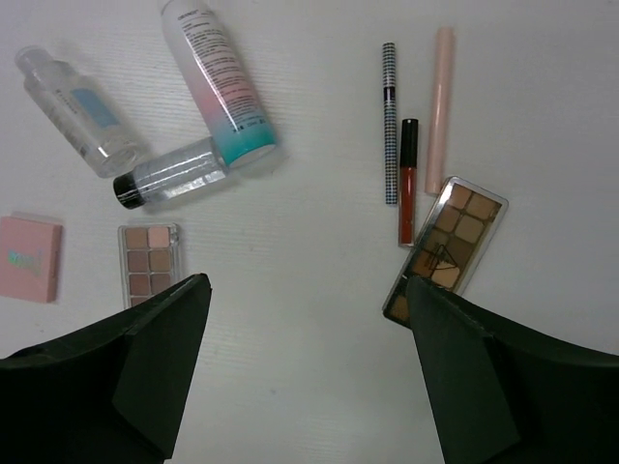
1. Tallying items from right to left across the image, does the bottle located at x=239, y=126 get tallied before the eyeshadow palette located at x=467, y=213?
no
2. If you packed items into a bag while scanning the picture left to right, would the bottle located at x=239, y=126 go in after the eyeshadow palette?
no
